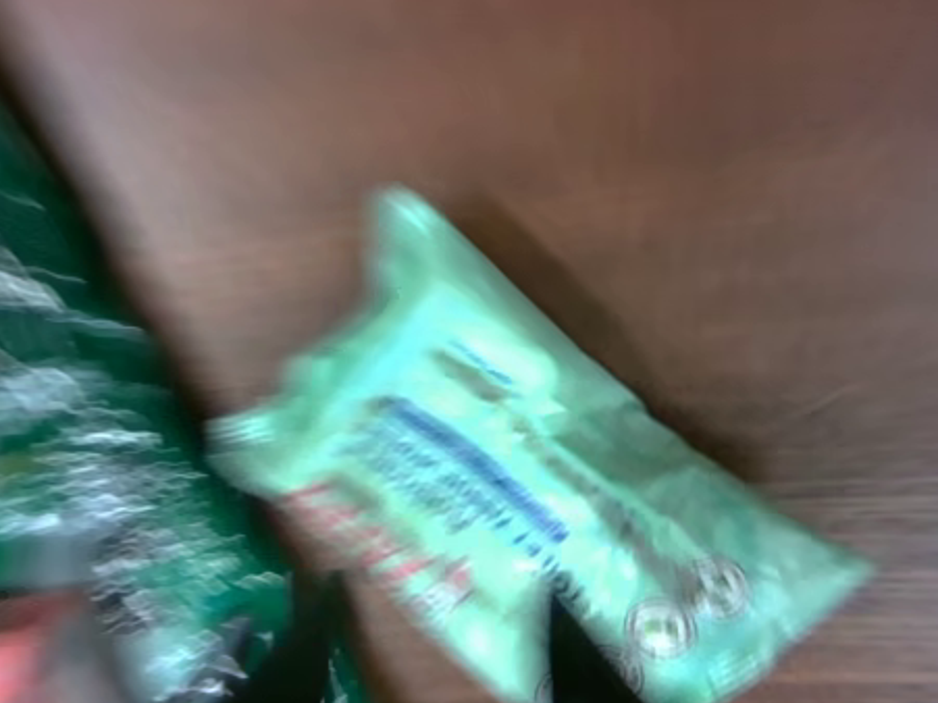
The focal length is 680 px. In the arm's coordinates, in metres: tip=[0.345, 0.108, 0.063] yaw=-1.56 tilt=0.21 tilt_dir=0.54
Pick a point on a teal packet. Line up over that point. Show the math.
Teal packet: at (452, 446)
Going straight down, the gripper lands at: (462, 476)
Offset right in the image ≈ -0.002 m
Offset up in the image ≈ 0.006 m
Image right, in the arm's axes = (cos(yaw), sin(yaw)) = (cos(-1.56), sin(-1.56)) = (0.011, -1.000)
Image up, in the arm's axes = (-sin(yaw), cos(yaw)) = (1.000, 0.011)
Move = offset right × image right + offset up × image up = -0.002 × (0.011, -1.000) + 0.006 × (1.000, 0.011) = (0.006, 0.002) m
New position = tip + move = (0.345, 0.108) + (0.006, 0.002) = (0.351, 0.110) m
Distance to move = √(0.006² + 0.002²) = 0.006 m
Already lined up (within 0.02 m)? 0.006 < 0.02, so yes
